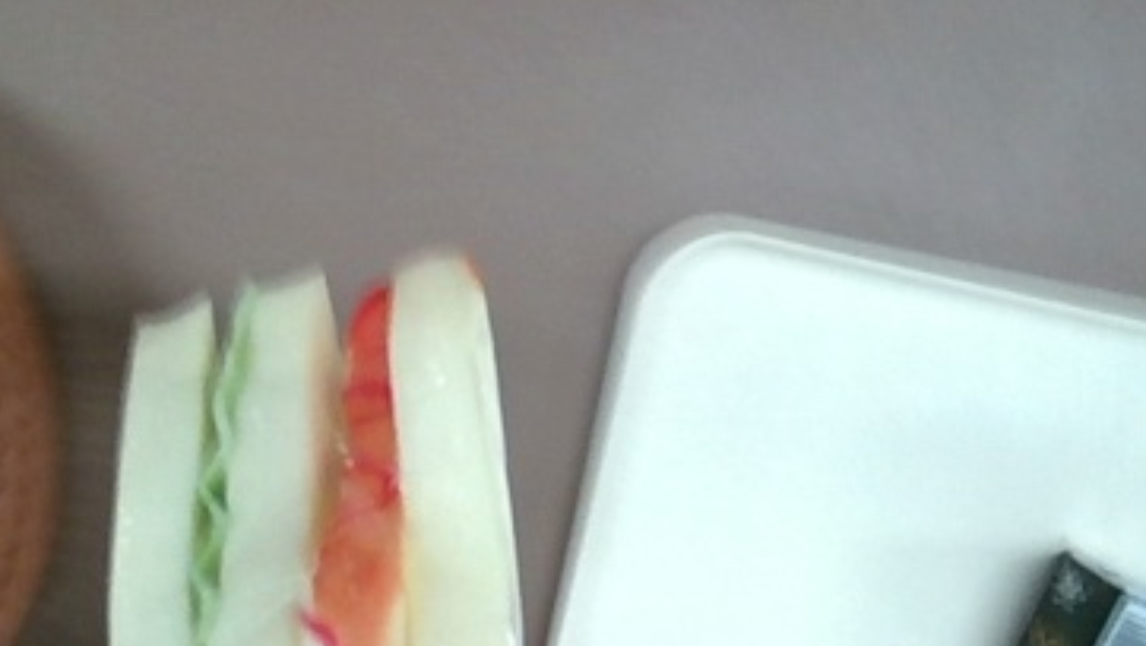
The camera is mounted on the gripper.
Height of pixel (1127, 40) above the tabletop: 0.0 centimeters
